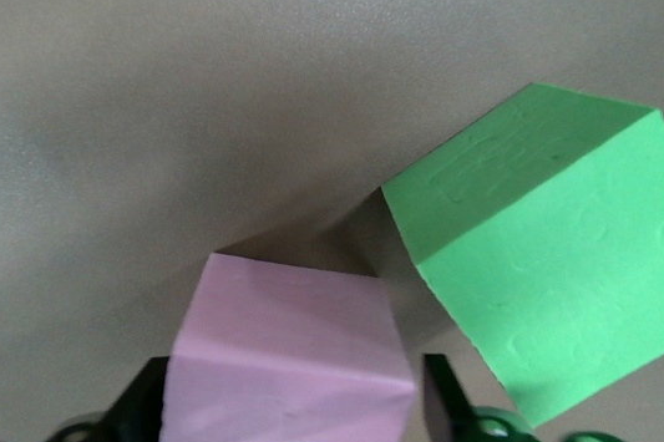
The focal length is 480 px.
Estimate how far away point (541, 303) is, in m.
0.112
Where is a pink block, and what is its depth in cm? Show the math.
Pixel: (290, 385)
Opposite edges: (169, 370), (411, 398)
Apparent size = √((411 − 169)² + (398 − 370)²) = 244 px
Real size ≈ 6.0 cm
Depth = focal length × real size / apparent size = 480 × 6.0 / 244 = 11.8 cm
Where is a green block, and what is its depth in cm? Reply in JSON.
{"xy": [556, 229], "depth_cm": 10.6}
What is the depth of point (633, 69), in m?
0.153
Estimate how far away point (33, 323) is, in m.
0.174
